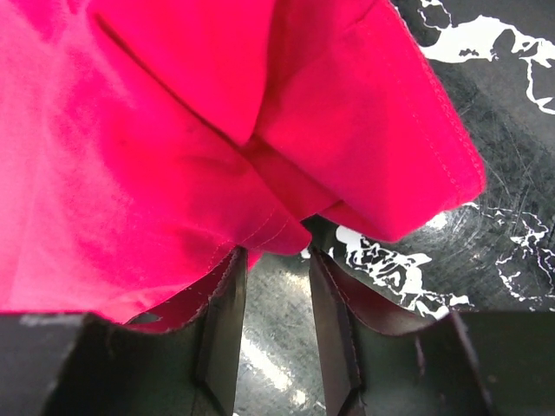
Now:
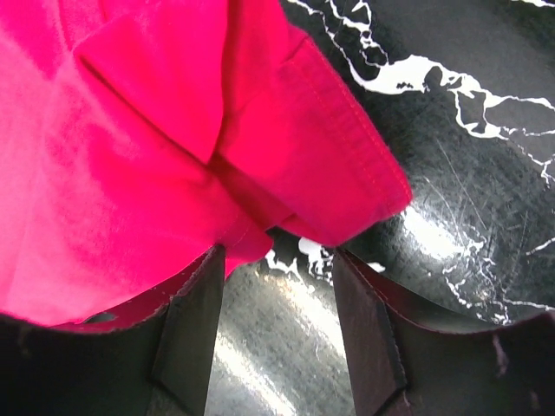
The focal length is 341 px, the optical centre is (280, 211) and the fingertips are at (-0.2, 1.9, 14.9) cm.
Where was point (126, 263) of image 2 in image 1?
[144, 260]
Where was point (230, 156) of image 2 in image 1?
[270, 137]
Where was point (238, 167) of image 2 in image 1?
[281, 148]
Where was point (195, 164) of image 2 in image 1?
[228, 147]
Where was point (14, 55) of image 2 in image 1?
out of view
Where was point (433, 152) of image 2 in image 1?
[496, 131]
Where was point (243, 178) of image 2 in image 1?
[281, 162]
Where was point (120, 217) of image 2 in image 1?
[138, 212]
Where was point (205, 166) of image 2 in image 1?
[239, 149]
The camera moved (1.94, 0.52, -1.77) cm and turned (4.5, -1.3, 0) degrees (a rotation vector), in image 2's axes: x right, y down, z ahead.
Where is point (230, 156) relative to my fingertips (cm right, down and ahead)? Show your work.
In image 1: (270, 137)
Lens distortion: small
Without the rotation = (270, 137) rotated by (-4.5, 1.3, 0) degrees = (278, 165)
Parallax in x = 278 − 230 = 48 px
Pixels from centre = 278 − 280 = -2 px
Depth = (focal length × move right − pixels from centre × move ahead) ÷ parallax = (341 × 1.94 − (-2) × (-1.77)) ÷ 48 = (661.54 − 3.54) ÷ 48 = 658 ÷ 48 = 13.7 cm
Right of the camera = (x − centre x) × depth ÷ focal length = (230 − 280) × 13.7 ÷ 341 = -2.0 cm
Down from the camera = (y − centre y) × depth ÷ focal length = (156 − 211) × 13.7 ÷ 341 = -2.2 cm
From the fingertips = (right, down, depth) − fingertips = (-2.0, -2.2, 13.7) − (-0.2, 1.9, 14.9) = (-1.8, -4.1, -1.2) cm
Would the fingertips close on that exact spot? no
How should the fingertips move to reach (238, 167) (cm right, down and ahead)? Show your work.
In image 1: (281, 148)
Lens distortion: small
Without the rotation = (281, 148) rotated by (-4.5, 1.3, 0) degrees = (289, 175)
Parallax in x = 289 − 238 = 51 px
Pixels from centre = 289 − 280 = 9 px
Depth = (focal length × move right − pixels from centre × move ahead) ÷ parallax = (341 × 1.94 − 9 × (-1.77)) ÷ 51 = (661.54 − (-15.93)) ÷ 51 = 677.47 ÷ 51 = 13.3 cm
Right of the camera = (x − centre x) × depth ÷ focal length = (238 − 280) × 13.3 ÷ 341 = -1.6 cm
Down from the camera = (y − centre y) × depth ÷ focal length = (167 − 211) × 13.3 ÷ 341 = -1.7 cm
From the fingertips = (right, down, depth) − fingertips = (-1.6, -1.7, 13.3) − (-0.2, 1.9, 14.9) = (-1.4, -3.6, -1.6) cm
Would the fingertips close on that exact spot? no
